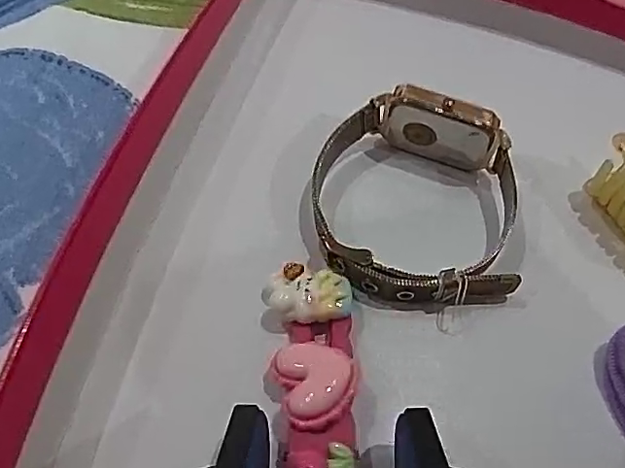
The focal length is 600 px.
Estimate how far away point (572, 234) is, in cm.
17.1
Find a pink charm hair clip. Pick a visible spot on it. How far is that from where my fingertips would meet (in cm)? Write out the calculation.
Where the fingertips would meet: pixel (329, 431), depth ≈ 13.1 cm
Pink charm hair clip: pixel (317, 373), depth ≈ 13.1 cm
Ahead = object depth − fingertip depth = 13.1 − 13.1 = 0.0 cm
Right of the fingertips ≈ -0.3 cm
Down from the fingertips ≈ -1.3 cm
Straight-line distance = √(ahead² + right² + down²) = √(0.0² + (-0.3)² + (-1.3)²) = 1.3 cm
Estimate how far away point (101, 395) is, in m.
0.130
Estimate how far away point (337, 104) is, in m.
0.183
